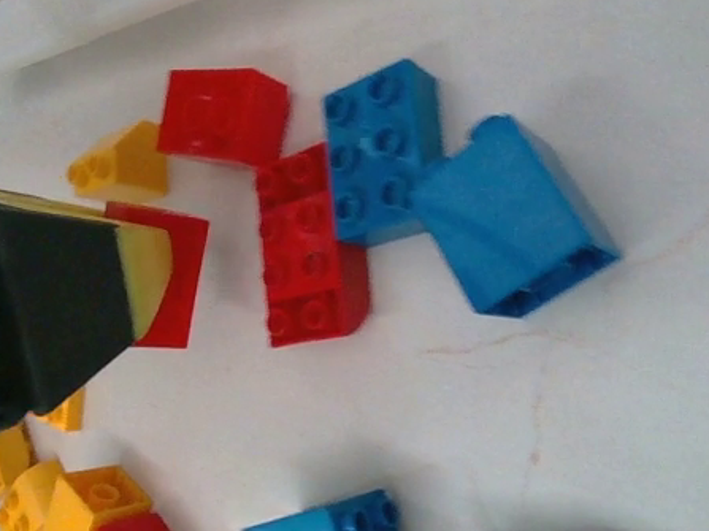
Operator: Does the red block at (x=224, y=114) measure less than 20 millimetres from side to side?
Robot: No.
